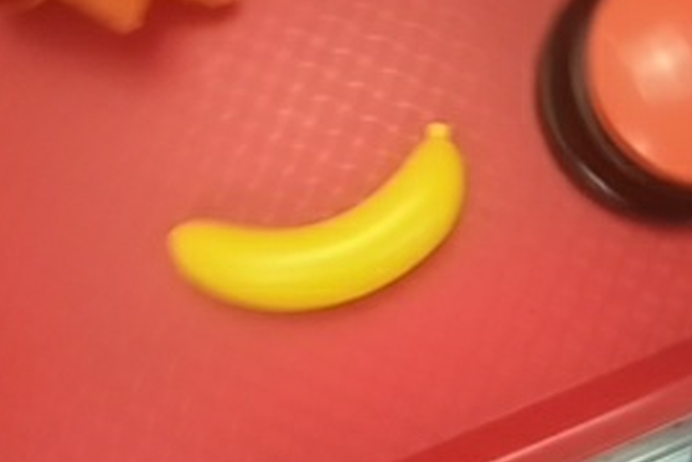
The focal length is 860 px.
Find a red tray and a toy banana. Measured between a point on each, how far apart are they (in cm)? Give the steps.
Red tray: pixel (197, 452), depth ≈ 26.0 cm
Toy banana: pixel (329, 264), depth ≈ 24.3 cm
Gap in the image plane ≈ 7.1 cm
Depth gap = 26.0 - 24.3 = 1.7 cm
Distance = sqrt(gap in the image plane^2 + depth gap^2) = sqrt(7.1^2 + 1.7^2) = 7.3 cm
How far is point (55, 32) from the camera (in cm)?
27.2
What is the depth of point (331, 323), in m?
0.263
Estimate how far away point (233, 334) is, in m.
0.263
